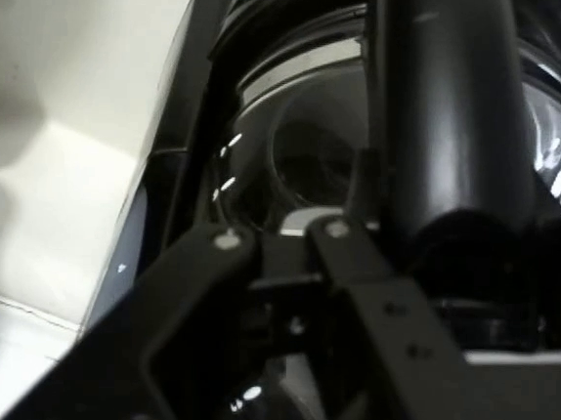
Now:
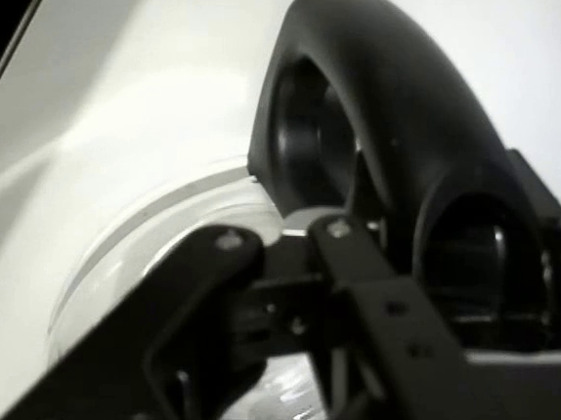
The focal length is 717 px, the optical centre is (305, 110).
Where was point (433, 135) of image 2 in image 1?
moved
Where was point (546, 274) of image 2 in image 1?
on the gripper
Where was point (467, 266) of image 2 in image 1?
moved
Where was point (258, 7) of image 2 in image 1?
out of view
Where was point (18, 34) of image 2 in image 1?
out of view
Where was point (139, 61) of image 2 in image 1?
out of view
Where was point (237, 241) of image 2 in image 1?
on the gripper
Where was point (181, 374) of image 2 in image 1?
on the gripper
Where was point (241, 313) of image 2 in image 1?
on the gripper
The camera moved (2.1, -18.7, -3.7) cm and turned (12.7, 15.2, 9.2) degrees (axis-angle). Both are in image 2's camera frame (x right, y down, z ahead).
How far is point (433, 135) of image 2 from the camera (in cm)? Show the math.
In image 1: it moved, so can't triangulate
Depth by eye ≈ 13.7 cm
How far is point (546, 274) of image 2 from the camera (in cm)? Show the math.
In image 1: it moves with the camera, so can't triangulate
Depth by eye ≈ 13.1 cm
